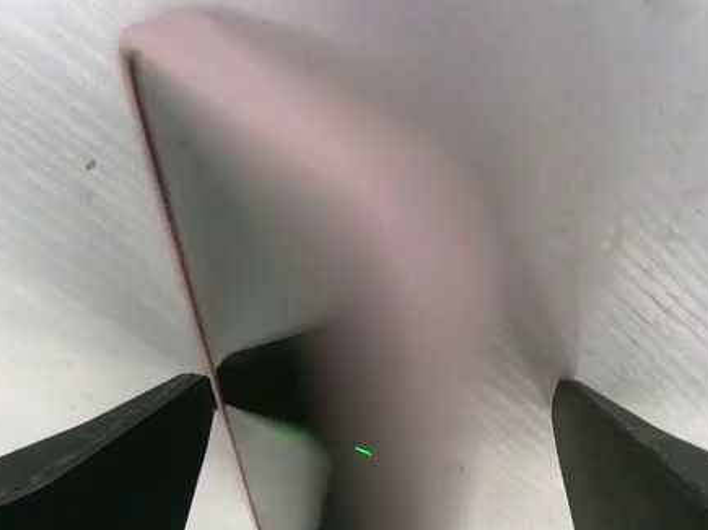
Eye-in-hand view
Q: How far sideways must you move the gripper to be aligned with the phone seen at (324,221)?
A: 0.4 inches left
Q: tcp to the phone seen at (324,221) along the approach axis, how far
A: 0.4 inches
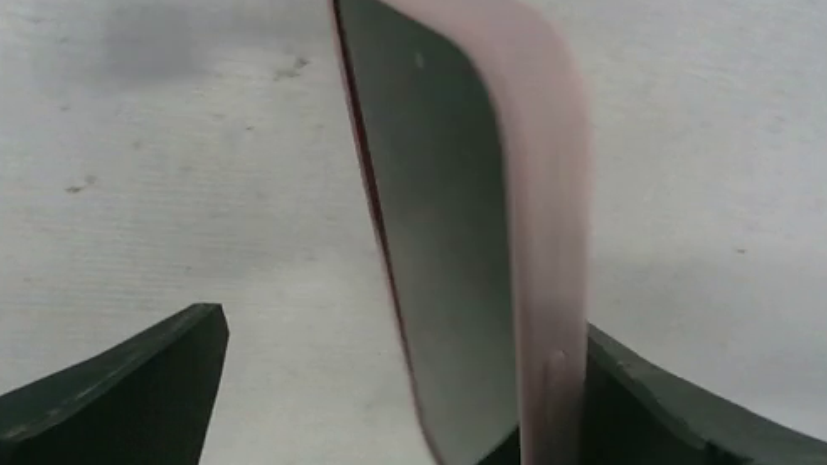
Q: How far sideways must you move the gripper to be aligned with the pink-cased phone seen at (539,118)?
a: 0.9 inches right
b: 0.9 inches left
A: a
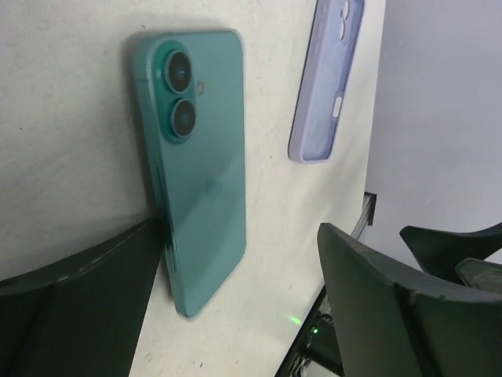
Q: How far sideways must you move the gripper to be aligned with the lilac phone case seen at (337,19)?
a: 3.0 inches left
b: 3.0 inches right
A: b
